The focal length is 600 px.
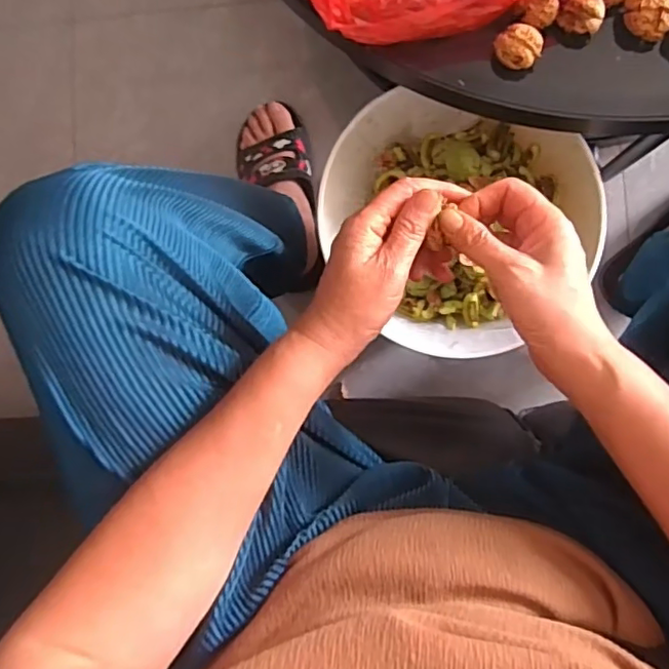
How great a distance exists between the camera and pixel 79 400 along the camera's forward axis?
0.392 m

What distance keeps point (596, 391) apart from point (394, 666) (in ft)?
0.575

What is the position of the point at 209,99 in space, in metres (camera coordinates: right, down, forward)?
(-0.189, -0.372, 0.899)

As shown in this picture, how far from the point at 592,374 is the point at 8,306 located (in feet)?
1.157

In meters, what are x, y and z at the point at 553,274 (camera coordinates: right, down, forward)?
(0.131, -0.039, 0.346)

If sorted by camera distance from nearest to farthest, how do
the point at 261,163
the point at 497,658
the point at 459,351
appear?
the point at 497,658, the point at 459,351, the point at 261,163

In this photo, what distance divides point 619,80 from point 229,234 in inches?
14.63

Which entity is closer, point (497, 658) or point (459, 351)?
point (497, 658)

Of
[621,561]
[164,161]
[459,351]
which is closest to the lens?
[621,561]

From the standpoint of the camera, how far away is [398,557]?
1.228 ft

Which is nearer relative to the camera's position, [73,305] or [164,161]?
[73,305]

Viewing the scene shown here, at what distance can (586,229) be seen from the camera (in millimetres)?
547

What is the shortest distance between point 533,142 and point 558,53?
0.114m

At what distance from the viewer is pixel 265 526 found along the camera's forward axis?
42.6 centimetres

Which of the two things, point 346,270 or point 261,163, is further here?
point 261,163

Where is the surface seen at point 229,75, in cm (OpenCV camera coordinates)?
(-15.8, -40.5, 88.4)

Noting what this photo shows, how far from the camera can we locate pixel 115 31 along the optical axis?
2.991ft

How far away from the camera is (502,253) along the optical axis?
35.3cm

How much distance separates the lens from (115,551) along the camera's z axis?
0.356m

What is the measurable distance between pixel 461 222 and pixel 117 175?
246 millimetres

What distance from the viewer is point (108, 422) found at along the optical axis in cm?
39.9

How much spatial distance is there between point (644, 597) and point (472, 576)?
0.113 metres

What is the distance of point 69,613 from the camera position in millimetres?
347
